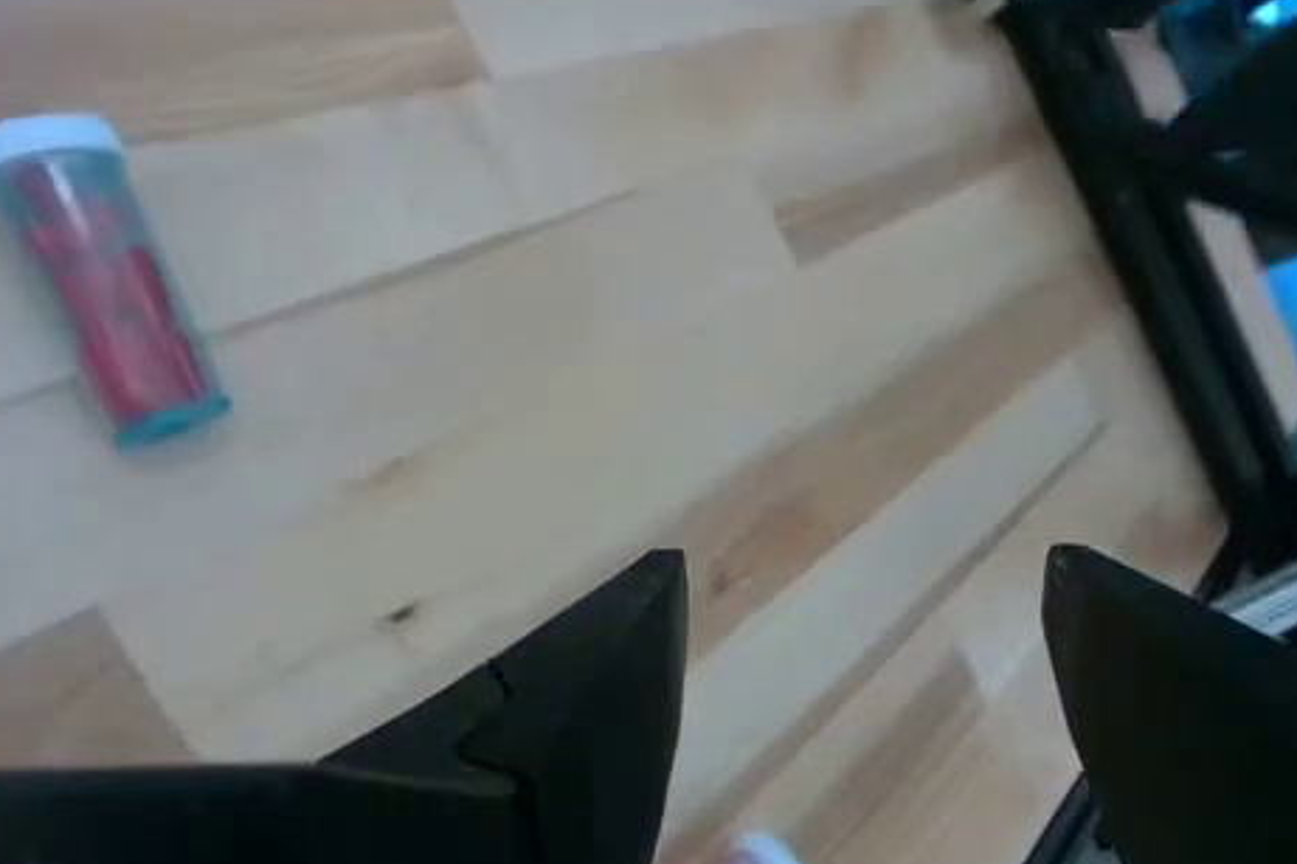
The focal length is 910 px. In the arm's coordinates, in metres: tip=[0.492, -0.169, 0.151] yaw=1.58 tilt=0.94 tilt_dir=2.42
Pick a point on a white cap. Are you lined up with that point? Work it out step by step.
White cap: pixel (57, 130)
Going straight down, the gripper lands at: (405, 652)
Offset right in the picture ≈ -0.085 m
Offset up in the picture ≈ 0.092 m
Picture right, in the arm's axes = (cos(yaw), sin(yaw)) = (cos(1.58), sin(1.58)) = (-0.009, 1.000)
Picture up, in the arm's axes = (-sin(yaw), cos(yaw)) = (-1.000, -0.009)
Move = offset right · picture right + offset up · picture up = -0.085 · (-0.009, 1.000) + 0.092 · (-1.000, -0.009) = (-0.091, -0.086) m
Target = tip + move = (0.492, -0.169) + (-0.091, -0.086) = (0.401, -0.255) m
Distance to move = √((-0.091)² + (-0.086)²) = 0.125 m
Lined up (within 0.02 m)? 0.125 ≥ 0.02, so no
